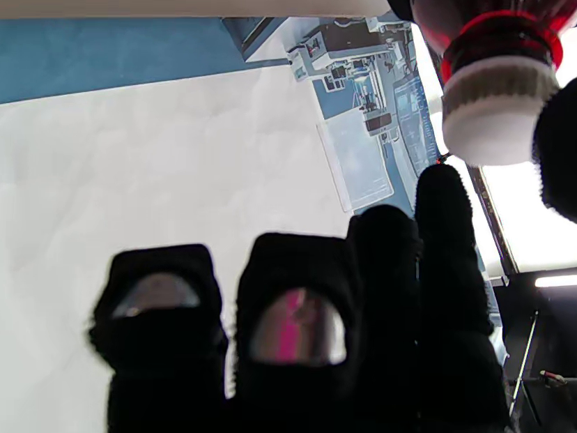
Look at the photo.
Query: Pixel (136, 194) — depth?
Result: about 569 millimeters
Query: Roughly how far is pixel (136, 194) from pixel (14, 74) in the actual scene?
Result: about 196 millimeters
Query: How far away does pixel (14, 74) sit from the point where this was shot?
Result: about 492 millimeters
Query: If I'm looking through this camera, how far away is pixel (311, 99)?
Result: about 830 millimeters
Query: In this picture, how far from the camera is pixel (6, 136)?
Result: about 481 millimeters
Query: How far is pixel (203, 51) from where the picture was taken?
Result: about 660 millimeters
